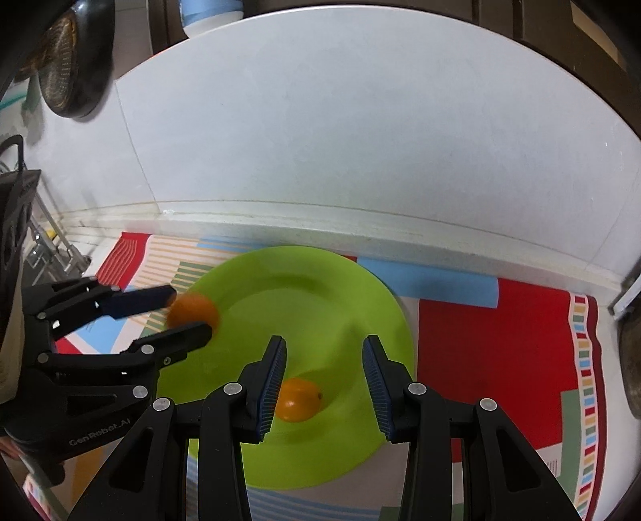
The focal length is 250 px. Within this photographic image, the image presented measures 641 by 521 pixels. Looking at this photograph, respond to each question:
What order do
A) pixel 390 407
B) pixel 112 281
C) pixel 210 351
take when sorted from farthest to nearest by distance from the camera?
1. pixel 112 281
2. pixel 210 351
3. pixel 390 407

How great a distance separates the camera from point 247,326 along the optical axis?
0.210 m

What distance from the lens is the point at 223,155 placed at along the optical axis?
0.205 meters

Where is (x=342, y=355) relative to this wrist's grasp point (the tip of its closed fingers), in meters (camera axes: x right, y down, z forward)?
(0.014, 0.027, 0.060)

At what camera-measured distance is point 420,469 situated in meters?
0.041

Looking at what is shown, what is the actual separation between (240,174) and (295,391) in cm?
20.0

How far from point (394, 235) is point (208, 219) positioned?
0.670 feet

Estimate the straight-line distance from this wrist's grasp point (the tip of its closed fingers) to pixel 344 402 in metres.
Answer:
0.066

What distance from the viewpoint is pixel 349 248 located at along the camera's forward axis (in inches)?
9.54

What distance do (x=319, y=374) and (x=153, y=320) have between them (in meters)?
0.189

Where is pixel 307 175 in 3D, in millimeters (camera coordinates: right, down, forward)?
(-15, -90, 208)

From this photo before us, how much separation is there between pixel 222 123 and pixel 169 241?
0.594 feet

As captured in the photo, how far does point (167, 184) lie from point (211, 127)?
11.0cm

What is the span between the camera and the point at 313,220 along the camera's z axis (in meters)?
0.239

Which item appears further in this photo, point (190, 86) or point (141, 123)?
point (141, 123)

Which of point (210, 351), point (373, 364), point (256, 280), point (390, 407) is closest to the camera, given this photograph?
point (390, 407)

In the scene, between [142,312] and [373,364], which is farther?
[142,312]

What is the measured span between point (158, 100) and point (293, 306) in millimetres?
253

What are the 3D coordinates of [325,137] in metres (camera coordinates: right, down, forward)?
(0.001, -0.111, 0.176)

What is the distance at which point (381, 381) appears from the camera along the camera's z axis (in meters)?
0.081

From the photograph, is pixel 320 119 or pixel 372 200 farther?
pixel 372 200

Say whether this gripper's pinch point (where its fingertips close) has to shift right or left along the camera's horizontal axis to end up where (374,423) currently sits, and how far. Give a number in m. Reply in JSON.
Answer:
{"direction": "right", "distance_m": 0.034}

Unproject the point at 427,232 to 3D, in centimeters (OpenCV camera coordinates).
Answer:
(9.8, -4.1, 21.8)

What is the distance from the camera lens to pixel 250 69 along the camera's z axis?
0.448 ft

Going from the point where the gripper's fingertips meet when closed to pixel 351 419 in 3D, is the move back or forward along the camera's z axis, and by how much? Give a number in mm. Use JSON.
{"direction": "forward", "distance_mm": 21}

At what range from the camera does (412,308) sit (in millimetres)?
219

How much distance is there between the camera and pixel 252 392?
0.243ft
